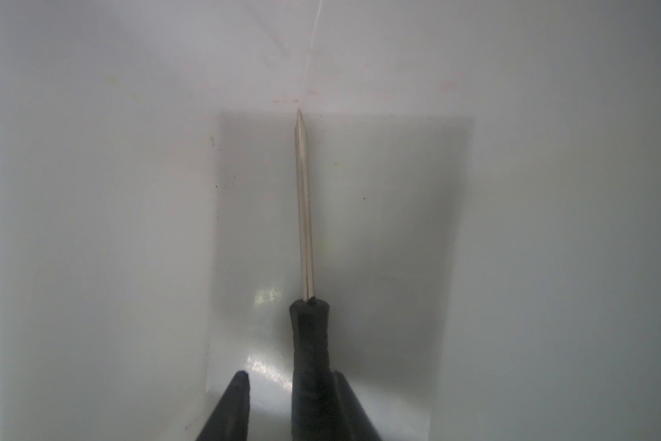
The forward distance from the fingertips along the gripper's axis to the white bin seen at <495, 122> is 0.038 metres.
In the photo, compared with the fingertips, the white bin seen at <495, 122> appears higher.
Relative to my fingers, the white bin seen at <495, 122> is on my right.
